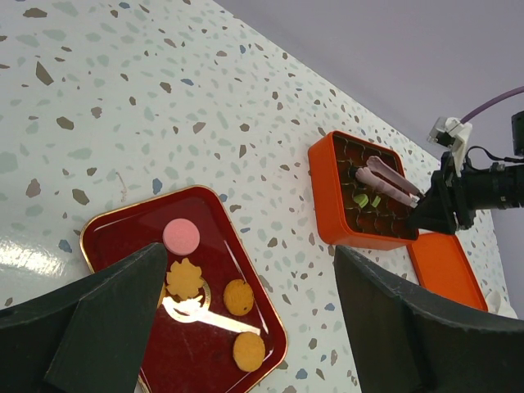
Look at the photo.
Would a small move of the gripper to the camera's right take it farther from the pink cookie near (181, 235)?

yes

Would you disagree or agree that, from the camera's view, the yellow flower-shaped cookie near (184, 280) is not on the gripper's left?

disagree

